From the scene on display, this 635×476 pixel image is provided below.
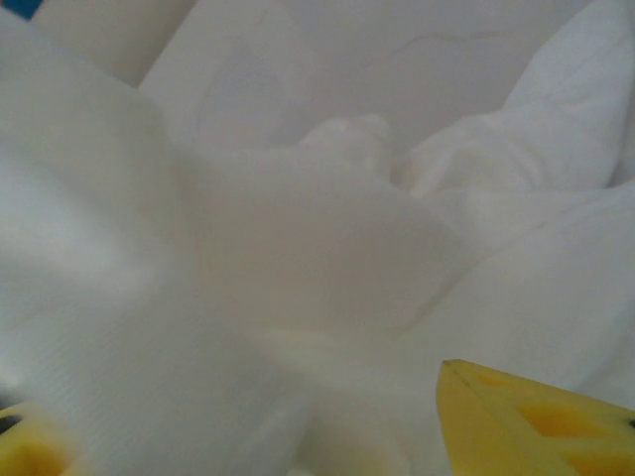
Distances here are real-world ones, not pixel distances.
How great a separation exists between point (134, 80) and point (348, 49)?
399 mm

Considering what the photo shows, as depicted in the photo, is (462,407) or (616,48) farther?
(616,48)

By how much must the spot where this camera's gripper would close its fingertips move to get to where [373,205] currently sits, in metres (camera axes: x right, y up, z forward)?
(0.026, 0.049, 0.092)

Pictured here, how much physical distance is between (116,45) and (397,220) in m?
0.575

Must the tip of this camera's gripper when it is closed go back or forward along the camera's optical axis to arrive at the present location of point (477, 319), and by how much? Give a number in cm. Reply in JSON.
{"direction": "forward", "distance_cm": 8.1}

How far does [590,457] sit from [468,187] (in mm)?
167

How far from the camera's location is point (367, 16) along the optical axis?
1.164 feet

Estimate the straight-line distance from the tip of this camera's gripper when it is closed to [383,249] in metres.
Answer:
0.104

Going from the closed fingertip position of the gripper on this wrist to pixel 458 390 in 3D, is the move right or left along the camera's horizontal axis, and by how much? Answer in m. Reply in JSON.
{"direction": "right", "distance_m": 0.028}

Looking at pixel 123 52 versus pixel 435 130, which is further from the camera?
pixel 123 52

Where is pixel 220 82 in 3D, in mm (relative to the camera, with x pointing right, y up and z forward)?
(-109, 178, 445)

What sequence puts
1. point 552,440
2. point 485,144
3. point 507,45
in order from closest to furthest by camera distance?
point 552,440
point 485,144
point 507,45

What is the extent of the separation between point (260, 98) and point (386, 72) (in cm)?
13.8

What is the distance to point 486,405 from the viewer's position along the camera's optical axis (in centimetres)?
6.9

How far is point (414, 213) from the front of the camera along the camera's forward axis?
18.9 centimetres

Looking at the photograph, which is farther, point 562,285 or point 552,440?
point 562,285

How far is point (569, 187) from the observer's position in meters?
0.197

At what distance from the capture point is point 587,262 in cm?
15.7

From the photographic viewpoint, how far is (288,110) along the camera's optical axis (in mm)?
364

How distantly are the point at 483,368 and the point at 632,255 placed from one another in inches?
4.29

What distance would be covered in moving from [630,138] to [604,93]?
0.028m

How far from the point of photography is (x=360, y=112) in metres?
0.316

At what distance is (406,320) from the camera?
0.190 m

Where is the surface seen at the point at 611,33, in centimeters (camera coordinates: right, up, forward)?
(17.5, 12.1, 22.9)

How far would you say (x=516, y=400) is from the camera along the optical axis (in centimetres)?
7.1

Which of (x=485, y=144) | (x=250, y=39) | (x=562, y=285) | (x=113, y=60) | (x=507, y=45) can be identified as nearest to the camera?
(x=562, y=285)

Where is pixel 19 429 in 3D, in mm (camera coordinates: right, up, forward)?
(-47, -30, 61)
